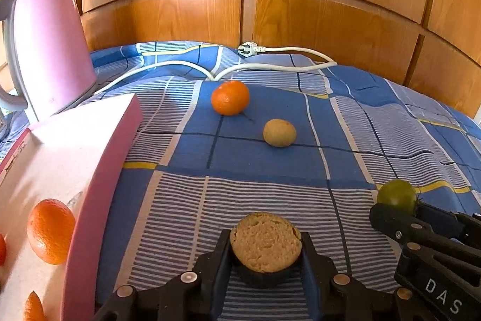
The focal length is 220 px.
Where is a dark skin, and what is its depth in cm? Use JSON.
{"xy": [264, 247], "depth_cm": 9.8}
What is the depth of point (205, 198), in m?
0.14
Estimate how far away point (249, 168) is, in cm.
16.7
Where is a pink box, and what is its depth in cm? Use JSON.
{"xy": [100, 178], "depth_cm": 10.9}
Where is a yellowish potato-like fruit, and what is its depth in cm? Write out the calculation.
Position in the image: (280, 132)
Edges: (263, 131), (297, 135)
Size in the image = √((297 - 263)² + (135 - 131)²) = 34 px
Physical size ≈ 3.0 cm
Depth = focal length · physical size / size in the image = 220 · 3.0 / 34 = 19.4 cm
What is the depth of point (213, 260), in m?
0.09
